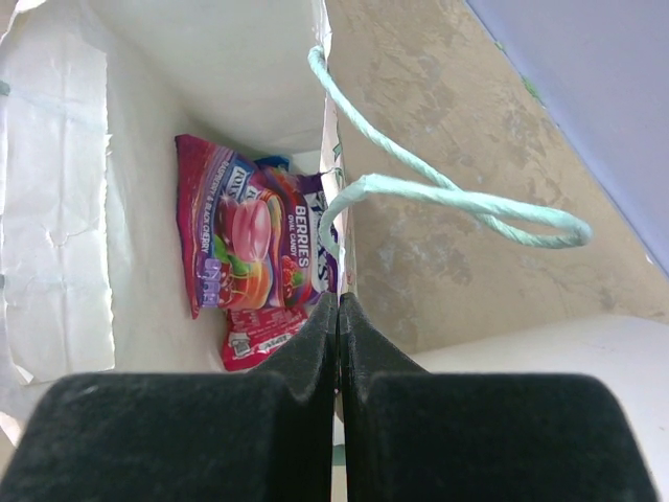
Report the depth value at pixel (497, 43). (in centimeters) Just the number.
45.8
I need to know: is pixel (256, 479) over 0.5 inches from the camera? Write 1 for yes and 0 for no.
1
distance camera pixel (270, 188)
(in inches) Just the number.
14.3
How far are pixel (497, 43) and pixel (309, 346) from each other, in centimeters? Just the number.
48.4
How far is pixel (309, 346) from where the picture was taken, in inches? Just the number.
3.7
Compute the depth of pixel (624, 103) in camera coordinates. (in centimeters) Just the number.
38.8
